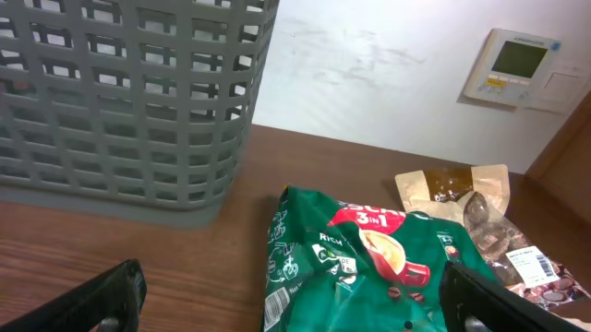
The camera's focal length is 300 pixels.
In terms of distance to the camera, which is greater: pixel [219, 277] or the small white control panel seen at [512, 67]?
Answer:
Of pixel [219, 277] and the small white control panel seen at [512, 67], the one farther from the camera is the small white control panel seen at [512, 67].
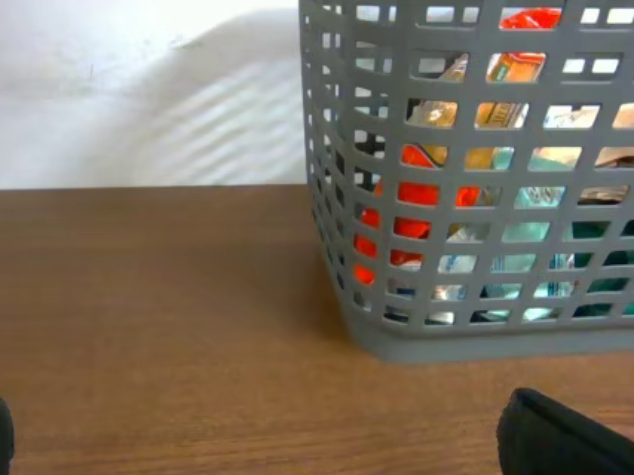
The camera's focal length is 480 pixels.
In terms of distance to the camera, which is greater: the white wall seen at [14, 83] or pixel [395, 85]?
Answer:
Of the white wall seen at [14, 83] and pixel [395, 85], the one farther from the camera is the white wall seen at [14, 83].
